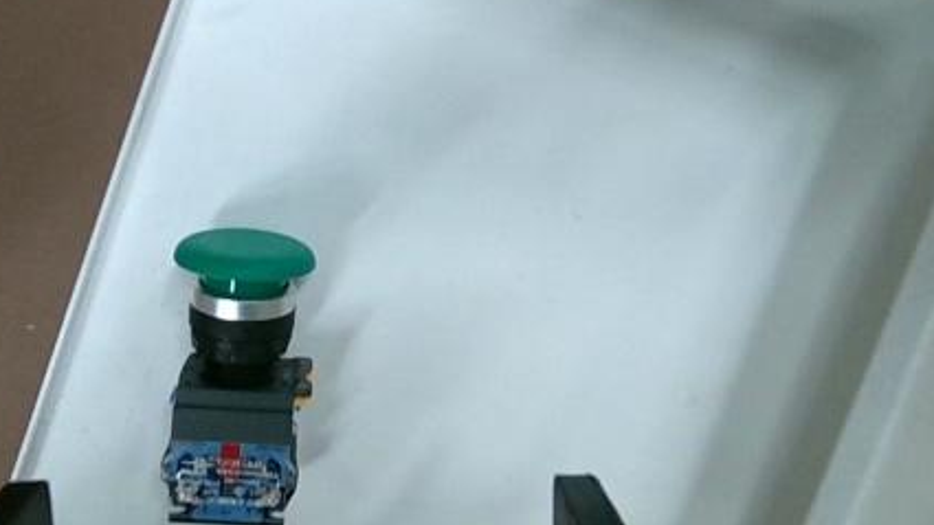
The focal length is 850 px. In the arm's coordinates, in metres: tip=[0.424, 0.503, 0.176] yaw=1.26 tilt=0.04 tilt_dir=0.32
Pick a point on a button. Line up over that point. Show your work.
Button: at (238, 365)
Spot straight below the gripper: (312, 333)
Gap right in the picture ≈ -0.019 m
Gap up in the picture ≈ 0.001 m
Picture right, in the arm's axes = (cos(yaw), sin(yaw)) = (cos(1.26), sin(1.26)) = (0.306, 0.952)
Picture up, in the arm's axes = (-sin(yaw), cos(yaw)) = (-0.952, 0.306)
Move = gap right × picture right + gap up × picture up = -0.019 × (0.306, 0.952) + 0.001 × (-0.952, 0.306) = (-0.007, -0.018) m
Target = tip + move = (0.424, 0.503) + (-0.007, -0.018) = (0.417, 0.485) m
Distance to move = √((-0.007)² + (-0.018)²) = 0.019 m
Lined up before moving (within 0.02 m)? 0.019 < 0.02, so yes
